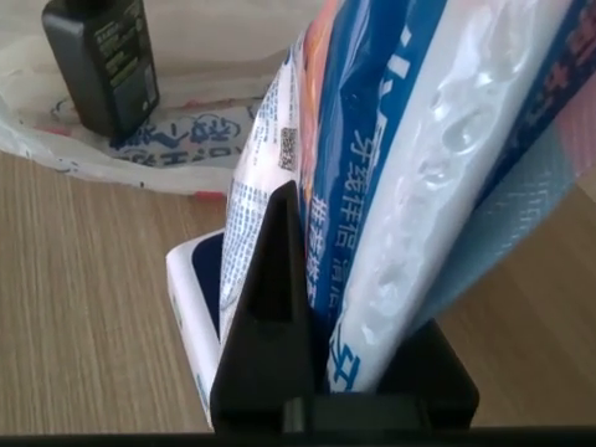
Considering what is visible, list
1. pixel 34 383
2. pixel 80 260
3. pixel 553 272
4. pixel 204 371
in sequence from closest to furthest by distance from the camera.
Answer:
pixel 204 371 → pixel 34 383 → pixel 80 260 → pixel 553 272

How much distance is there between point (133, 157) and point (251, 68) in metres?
0.137

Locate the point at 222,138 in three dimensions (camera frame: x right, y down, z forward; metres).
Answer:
(-0.061, -0.070, 0.328)

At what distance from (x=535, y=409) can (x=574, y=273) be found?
0.383ft

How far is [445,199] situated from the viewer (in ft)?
0.175

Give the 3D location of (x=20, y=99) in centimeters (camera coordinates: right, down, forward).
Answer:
(-21.4, -9.6, 30.0)

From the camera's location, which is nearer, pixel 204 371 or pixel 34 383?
pixel 204 371

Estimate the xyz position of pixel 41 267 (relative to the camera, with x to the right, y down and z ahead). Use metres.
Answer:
(-0.165, 0.028, 0.251)

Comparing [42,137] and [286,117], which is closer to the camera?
[286,117]

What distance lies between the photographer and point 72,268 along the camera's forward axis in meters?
0.254

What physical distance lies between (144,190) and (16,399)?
0.151 meters

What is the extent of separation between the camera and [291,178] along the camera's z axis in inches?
4.45

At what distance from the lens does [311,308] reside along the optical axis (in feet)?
0.256

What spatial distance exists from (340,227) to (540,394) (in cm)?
25.9

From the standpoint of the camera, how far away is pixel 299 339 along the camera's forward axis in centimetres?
7.2

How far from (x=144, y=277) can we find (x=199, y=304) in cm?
8.0

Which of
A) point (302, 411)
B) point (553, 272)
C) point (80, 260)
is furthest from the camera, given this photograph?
point (553, 272)

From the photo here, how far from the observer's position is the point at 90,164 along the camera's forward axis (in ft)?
0.784

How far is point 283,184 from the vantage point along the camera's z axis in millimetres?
116

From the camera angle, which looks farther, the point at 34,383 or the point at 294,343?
the point at 34,383

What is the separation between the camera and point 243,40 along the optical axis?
356 millimetres

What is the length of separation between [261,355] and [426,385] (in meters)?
0.028

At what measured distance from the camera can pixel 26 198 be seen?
27.7 cm
